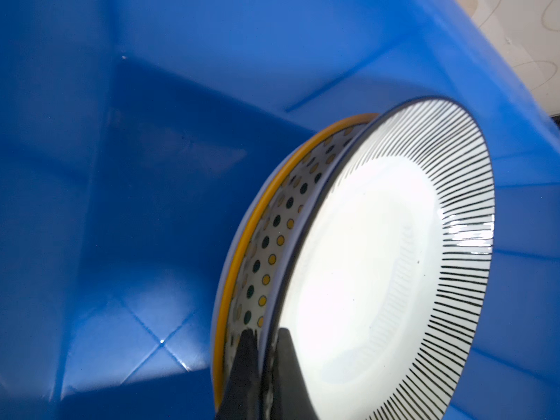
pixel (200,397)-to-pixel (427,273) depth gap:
0.062 m.
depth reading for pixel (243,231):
0.090 m.
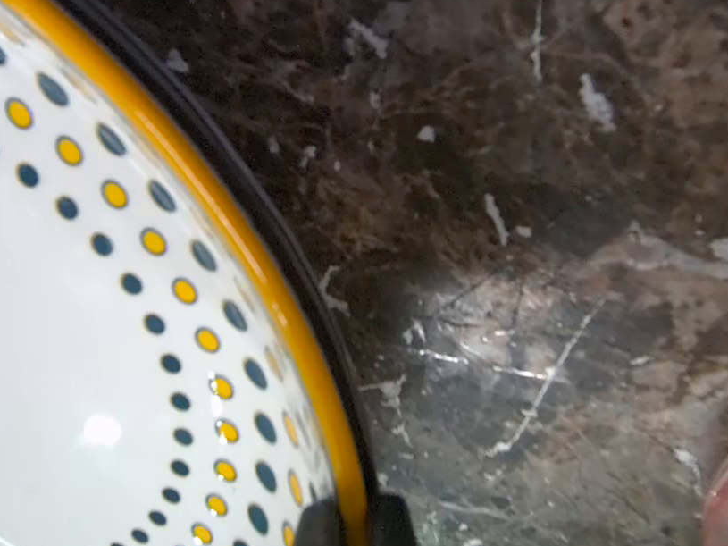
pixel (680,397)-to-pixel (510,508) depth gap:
0.023 m.
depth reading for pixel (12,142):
0.116 m.
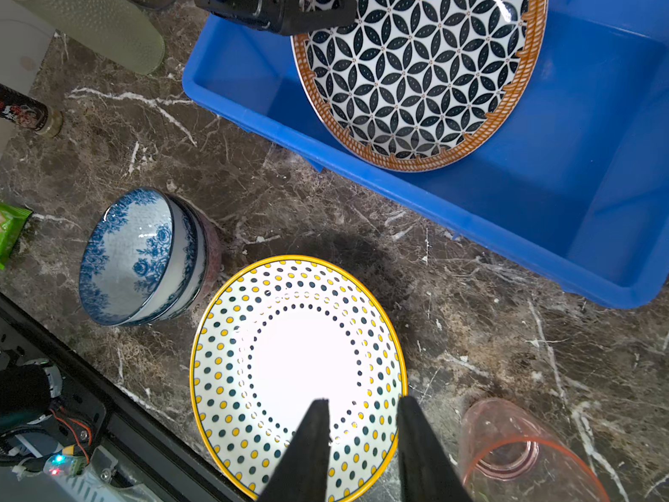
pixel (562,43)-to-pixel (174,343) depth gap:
0.115 m.
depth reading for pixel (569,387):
0.227 m.
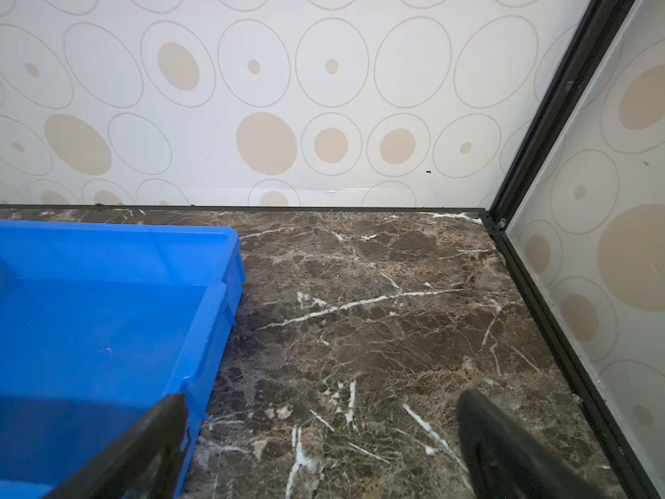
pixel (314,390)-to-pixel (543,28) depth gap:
0.067 m.
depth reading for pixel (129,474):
0.067 m.
